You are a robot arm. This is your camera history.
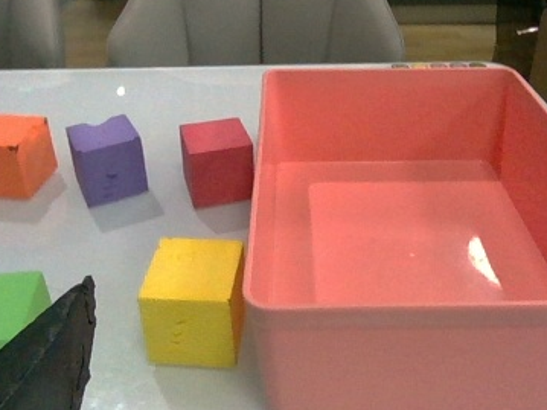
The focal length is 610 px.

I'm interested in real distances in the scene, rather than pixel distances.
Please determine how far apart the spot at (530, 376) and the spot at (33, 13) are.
About 93.9 centimeters
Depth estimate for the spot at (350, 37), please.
About 99.3 centimeters
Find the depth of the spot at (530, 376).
About 35.3 centimeters
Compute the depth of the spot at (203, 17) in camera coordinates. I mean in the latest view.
About 103.7 centimeters
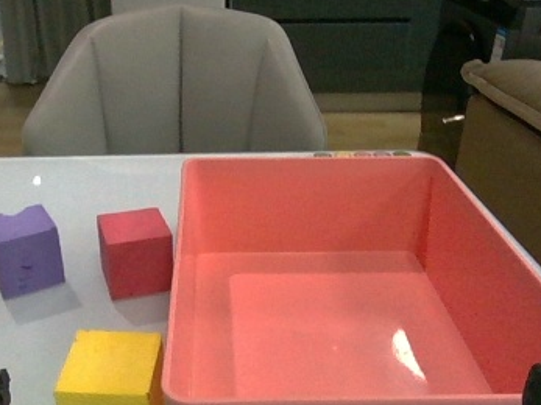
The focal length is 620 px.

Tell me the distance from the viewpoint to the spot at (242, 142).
About 106.6 centimeters
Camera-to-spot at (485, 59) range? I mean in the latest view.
About 199.5 centimeters
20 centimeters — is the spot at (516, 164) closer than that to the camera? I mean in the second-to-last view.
Nope
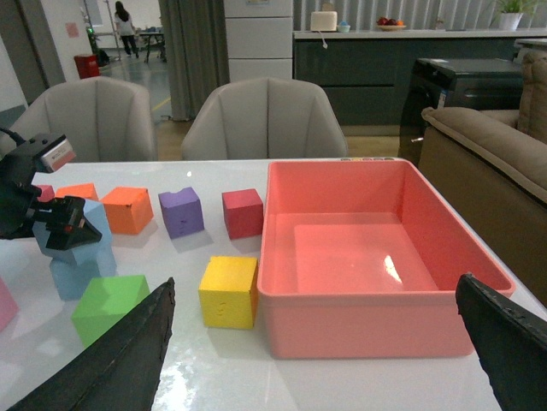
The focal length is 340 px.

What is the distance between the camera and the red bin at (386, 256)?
About 52.7 centimeters
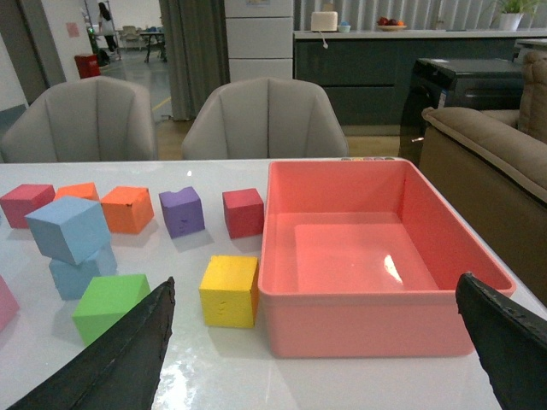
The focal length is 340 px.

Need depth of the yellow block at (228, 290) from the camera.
About 37.8 centimeters
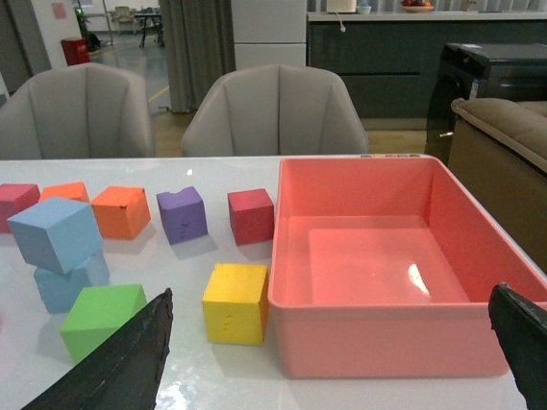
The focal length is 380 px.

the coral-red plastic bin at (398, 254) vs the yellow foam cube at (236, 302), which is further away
The coral-red plastic bin
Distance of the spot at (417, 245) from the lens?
About 55.8 centimeters
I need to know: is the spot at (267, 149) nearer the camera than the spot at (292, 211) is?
Nope
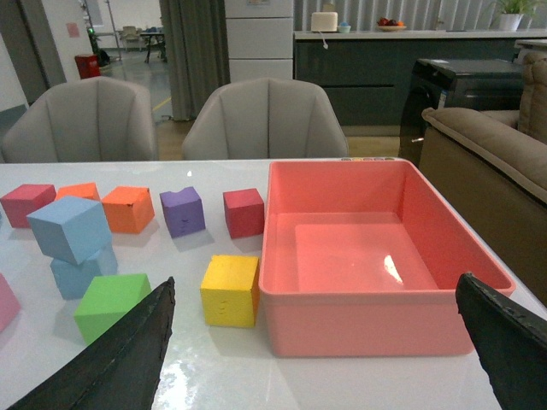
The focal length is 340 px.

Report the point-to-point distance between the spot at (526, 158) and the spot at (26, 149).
About 156.4 centimeters
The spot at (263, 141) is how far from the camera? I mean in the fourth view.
About 108.5 centimeters
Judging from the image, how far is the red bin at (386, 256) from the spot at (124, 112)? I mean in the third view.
About 90.4 centimeters
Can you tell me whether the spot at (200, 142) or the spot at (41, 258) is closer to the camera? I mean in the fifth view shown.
The spot at (41, 258)
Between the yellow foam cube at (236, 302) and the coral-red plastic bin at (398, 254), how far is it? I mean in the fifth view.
About 27.1 centimeters
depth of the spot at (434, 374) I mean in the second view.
About 49.0 centimeters
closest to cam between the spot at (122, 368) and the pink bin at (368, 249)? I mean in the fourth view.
The spot at (122, 368)
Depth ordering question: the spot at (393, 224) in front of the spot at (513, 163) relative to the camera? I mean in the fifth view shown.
Yep
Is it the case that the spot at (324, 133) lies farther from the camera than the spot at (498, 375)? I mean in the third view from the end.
Yep
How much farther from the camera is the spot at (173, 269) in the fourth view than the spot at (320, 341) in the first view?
17.6 centimeters
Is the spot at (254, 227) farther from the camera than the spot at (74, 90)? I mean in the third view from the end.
Nope
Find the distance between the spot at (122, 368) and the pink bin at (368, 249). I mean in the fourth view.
About 50.6 centimeters
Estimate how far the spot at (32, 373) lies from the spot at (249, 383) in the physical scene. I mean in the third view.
About 23.6 centimeters
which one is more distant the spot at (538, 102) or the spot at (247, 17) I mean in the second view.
The spot at (538, 102)
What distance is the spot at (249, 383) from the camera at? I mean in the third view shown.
About 35.1 centimeters
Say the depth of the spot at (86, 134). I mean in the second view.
About 101.5 centimeters
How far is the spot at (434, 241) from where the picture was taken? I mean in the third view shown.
About 47.8 centimeters
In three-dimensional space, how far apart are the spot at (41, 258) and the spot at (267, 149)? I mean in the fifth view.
About 74.7 centimeters
